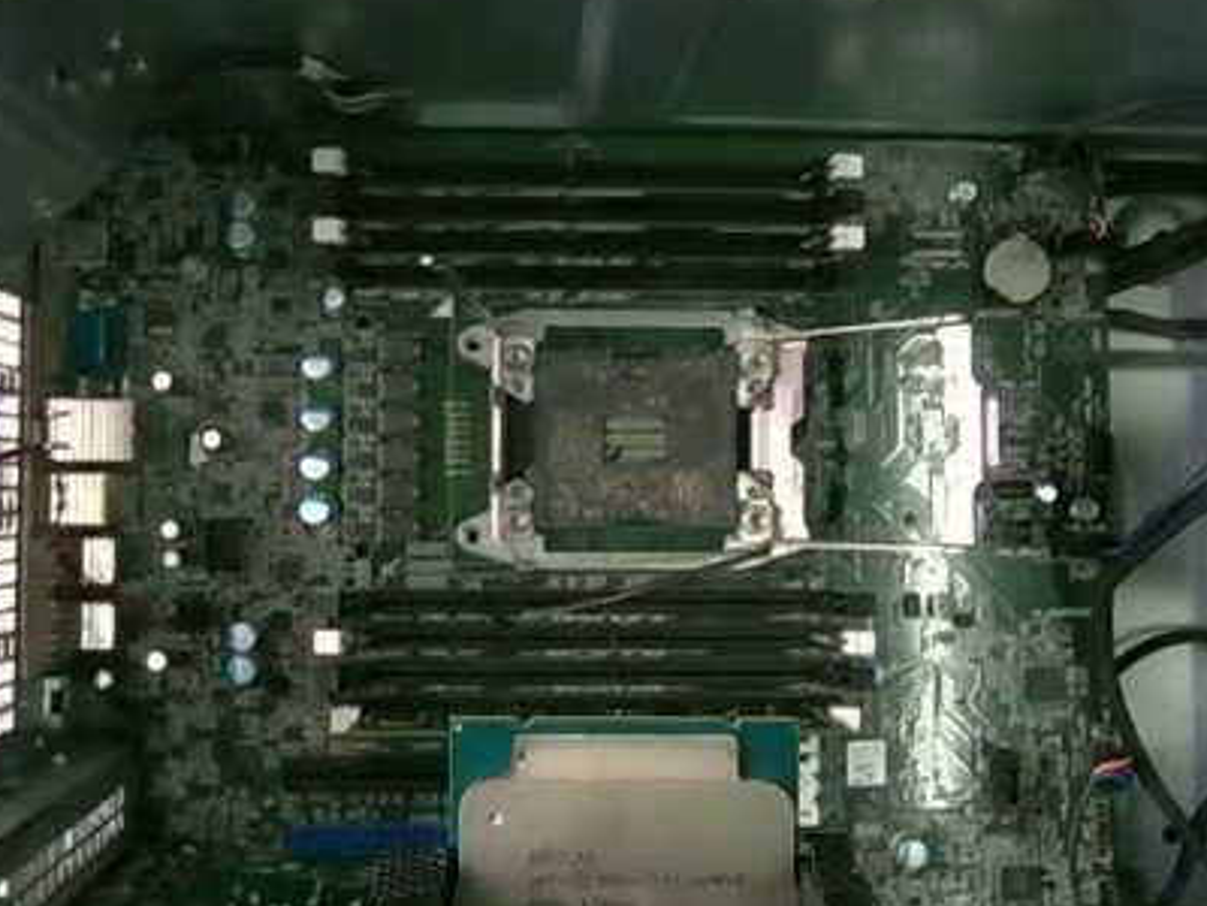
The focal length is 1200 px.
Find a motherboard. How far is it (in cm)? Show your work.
Position in the image: (529, 427)
Edge pixels: (59, 572), (1085, 583)
Apparent span = sqrt((1085 - 59)^2 + (583 - 572)^2) = 1026 px
Real span ≈ 29.5 cm
Distance from the camera = focal length * real span / apparent span = 1200 * 29.5 / 1026 = 34.5 cm
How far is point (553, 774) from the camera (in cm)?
15.2
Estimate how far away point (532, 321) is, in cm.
35.2
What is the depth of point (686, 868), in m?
0.150
